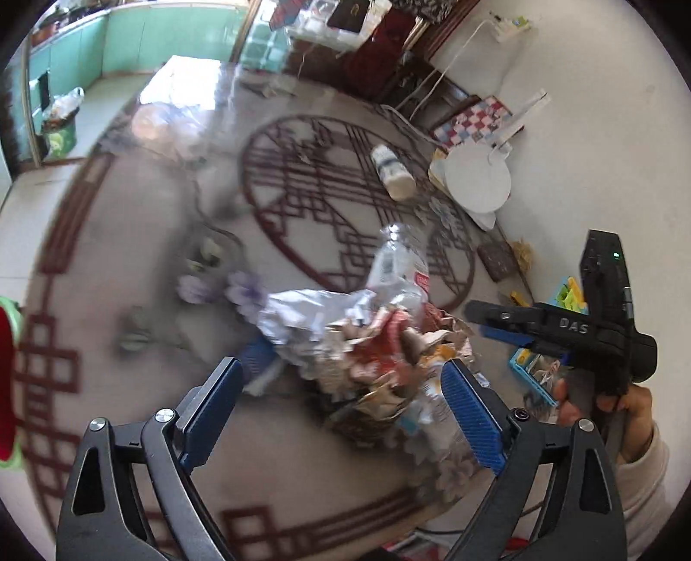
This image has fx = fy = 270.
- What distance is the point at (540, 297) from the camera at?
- 0.531m
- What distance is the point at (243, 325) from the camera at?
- 0.219m
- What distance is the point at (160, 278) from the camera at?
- 0.199m
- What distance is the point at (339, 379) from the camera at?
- 0.187m
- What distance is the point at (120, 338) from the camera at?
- 0.159m
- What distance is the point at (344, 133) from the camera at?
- 0.455m
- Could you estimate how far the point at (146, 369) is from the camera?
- 0.162m
